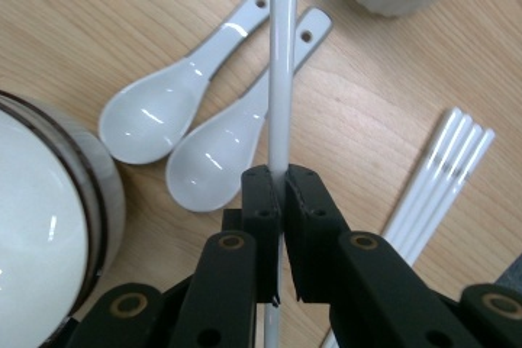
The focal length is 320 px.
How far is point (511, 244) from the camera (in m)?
0.206
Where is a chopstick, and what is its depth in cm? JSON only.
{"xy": [461, 141], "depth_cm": 18.9}
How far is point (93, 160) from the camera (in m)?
0.136
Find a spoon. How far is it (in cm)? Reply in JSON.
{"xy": [148, 115], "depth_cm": 17.7}
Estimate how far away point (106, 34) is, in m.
0.182
